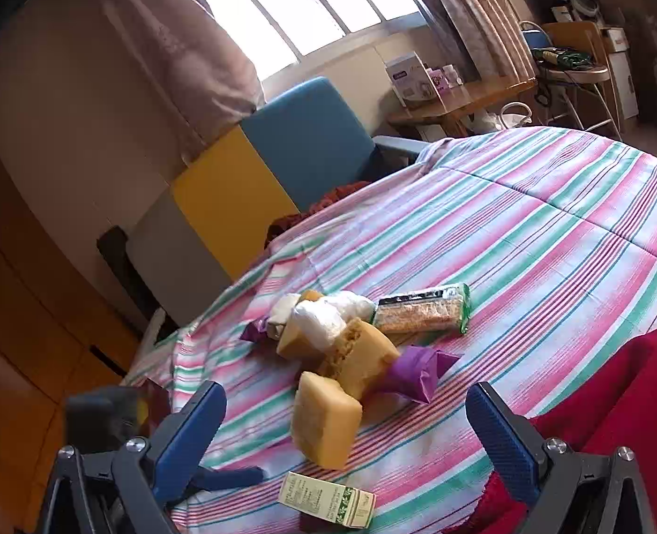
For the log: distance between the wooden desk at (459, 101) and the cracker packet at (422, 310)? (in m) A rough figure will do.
0.91

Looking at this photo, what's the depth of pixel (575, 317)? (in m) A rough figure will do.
0.18

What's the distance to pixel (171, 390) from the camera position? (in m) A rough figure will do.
0.47

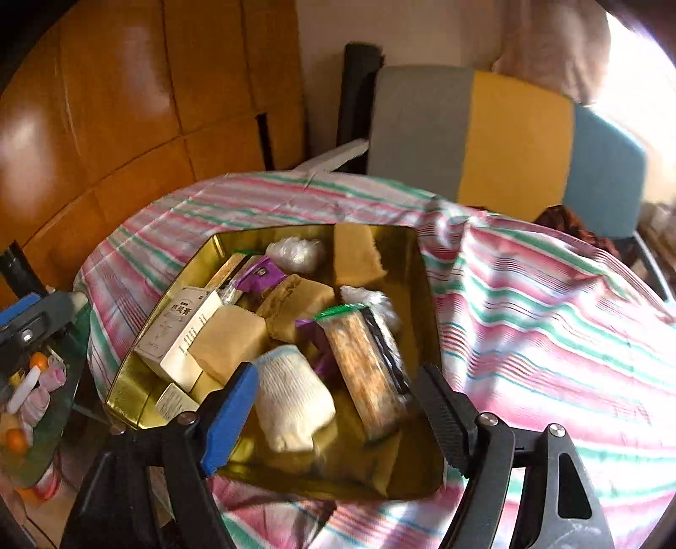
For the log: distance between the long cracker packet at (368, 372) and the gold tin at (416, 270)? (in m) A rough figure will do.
0.13

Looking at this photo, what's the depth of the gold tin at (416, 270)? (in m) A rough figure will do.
0.27

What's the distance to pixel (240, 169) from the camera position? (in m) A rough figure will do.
0.97

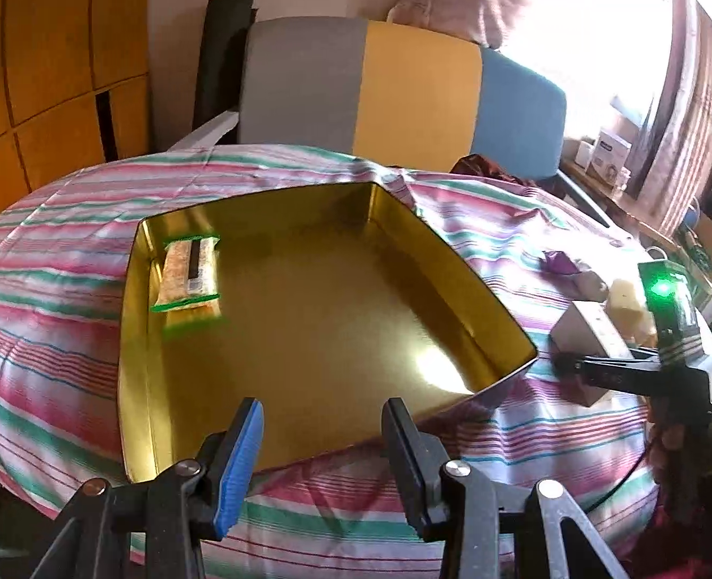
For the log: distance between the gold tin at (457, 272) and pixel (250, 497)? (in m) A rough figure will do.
0.24

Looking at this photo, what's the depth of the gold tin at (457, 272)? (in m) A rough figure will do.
0.28

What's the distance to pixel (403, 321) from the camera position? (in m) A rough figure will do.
0.29

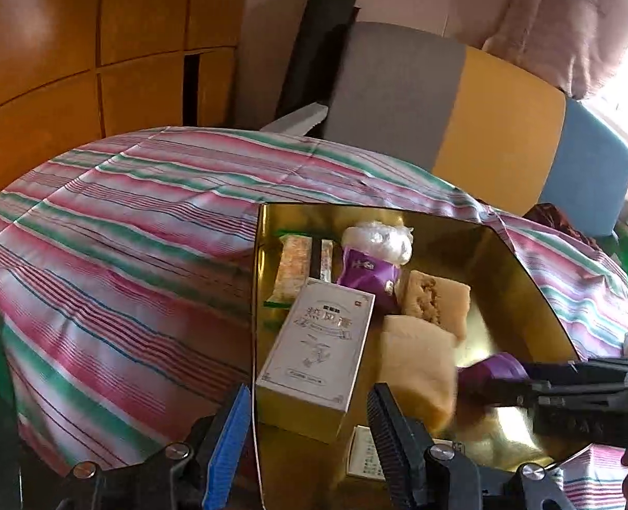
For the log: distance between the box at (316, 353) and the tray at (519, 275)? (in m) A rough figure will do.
0.25

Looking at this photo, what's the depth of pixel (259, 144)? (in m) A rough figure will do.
0.54

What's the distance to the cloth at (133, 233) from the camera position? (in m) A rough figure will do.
0.32

